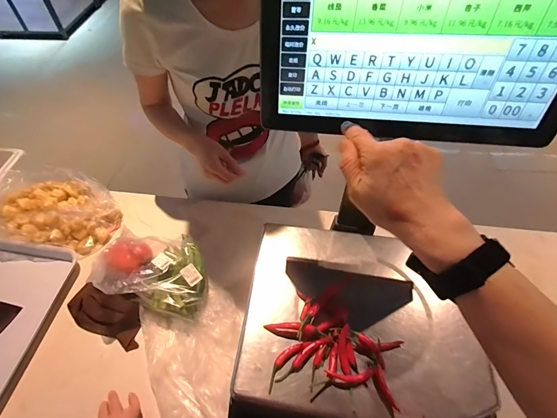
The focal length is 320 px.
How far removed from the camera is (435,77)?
0.38 m

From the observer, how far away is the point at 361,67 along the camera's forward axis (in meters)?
0.38

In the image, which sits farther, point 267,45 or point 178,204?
point 178,204

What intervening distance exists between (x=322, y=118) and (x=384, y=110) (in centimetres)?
7.6

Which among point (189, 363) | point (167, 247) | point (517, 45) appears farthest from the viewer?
point (167, 247)

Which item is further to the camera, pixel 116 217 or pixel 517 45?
pixel 116 217

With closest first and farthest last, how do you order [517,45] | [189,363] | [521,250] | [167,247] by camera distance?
[517,45], [189,363], [167,247], [521,250]

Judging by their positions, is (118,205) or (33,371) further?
(118,205)

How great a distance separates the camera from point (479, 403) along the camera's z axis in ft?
1.42

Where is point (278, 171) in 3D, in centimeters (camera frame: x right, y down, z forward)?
(-0.2, -10.5, 90.2)

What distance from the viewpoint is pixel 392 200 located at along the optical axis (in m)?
0.29

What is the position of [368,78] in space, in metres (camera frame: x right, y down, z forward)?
(0.104, -0.153, 0.385)

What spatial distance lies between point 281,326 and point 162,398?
27.2 centimetres

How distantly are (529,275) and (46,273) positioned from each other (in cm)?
109.6

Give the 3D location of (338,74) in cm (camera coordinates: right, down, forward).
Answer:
(6.9, -16.0, 38.7)

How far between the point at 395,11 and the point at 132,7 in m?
0.46

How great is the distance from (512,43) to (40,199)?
0.99 metres

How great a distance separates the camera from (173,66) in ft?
2.11

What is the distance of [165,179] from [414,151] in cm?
126.5

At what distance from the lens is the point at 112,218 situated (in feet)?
2.55

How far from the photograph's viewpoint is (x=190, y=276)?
0.63 meters

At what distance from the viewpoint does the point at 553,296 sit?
733 mm

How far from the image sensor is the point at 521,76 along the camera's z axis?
1.209 ft
